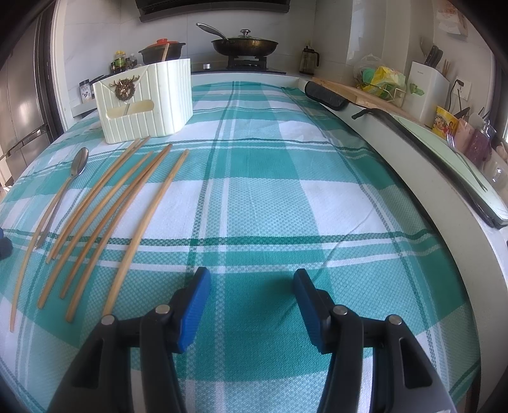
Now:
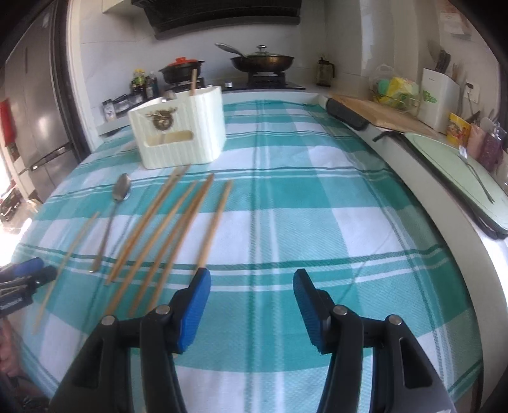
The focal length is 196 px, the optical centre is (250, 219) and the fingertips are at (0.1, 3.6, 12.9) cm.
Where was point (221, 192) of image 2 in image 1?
[174, 162]
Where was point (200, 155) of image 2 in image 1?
[160, 127]
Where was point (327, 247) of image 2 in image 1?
[291, 222]
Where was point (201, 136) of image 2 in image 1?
[162, 106]
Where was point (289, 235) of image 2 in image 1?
[244, 206]
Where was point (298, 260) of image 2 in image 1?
[252, 235]
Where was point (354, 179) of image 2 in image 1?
[329, 154]
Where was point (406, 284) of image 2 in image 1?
[392, 272]
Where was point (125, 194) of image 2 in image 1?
[81, 169]
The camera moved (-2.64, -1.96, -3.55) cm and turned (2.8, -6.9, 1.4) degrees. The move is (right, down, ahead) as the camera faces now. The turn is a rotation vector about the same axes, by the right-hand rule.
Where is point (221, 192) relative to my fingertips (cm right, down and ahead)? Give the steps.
In image 1: (174, 162)
Lens distortion: too large to triangulate
Depth by eye ~ 26.7 cm
Right of the camera ~ -4.1 cm
Down from the camera ~ -3.8 cm
From the fingertips = (right, down, depth) - fingertips = (-4.1, -3.8, 26.7) - (0.1, 3.6, 12.9) = (-4.2, -7.4, 13.8) cm
Is that point where the fingertips would close? no
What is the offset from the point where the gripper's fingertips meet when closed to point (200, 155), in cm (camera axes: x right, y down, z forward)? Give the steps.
In image 1: (160, 127)
Lens distortion: too large to triangulate
Depth by eye ~ 32.0 cm
Right of the camera ~ -8.8 cm
Down from the camera ~ -11.2 cm
From the fingertips = (right, down, depth) - fingertips = (-8.8, -11.2, 32.0) - (0.1, 3.6, 12.9) = (-8.9, -14.8, 19.1) cm
Is that point where the fingertips would close? no
